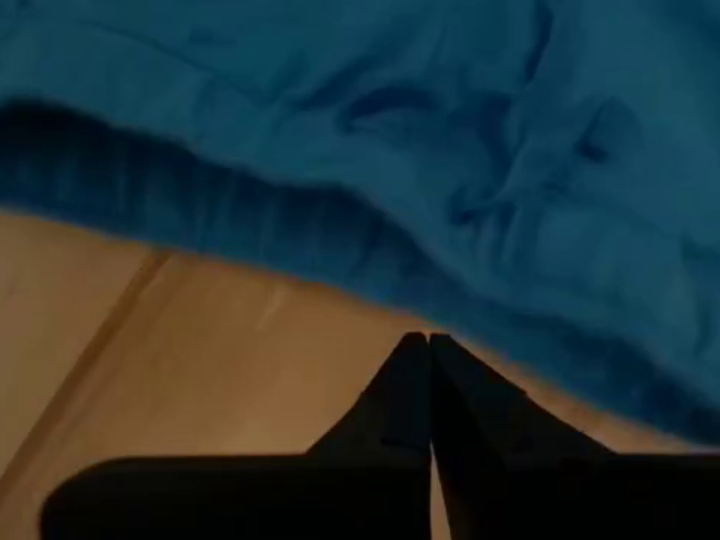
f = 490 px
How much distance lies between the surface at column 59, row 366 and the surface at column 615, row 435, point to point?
Straight line: 16.2 cm.
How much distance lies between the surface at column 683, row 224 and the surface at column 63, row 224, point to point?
Straight line: 17.9 cm.
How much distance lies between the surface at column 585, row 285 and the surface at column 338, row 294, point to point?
Straight line: 7.3 cm.
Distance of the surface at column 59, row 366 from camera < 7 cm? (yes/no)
No.
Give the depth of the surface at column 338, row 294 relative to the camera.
Roughly 13.5 cm.
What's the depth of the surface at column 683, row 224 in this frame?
I'd say 14.7 cm.
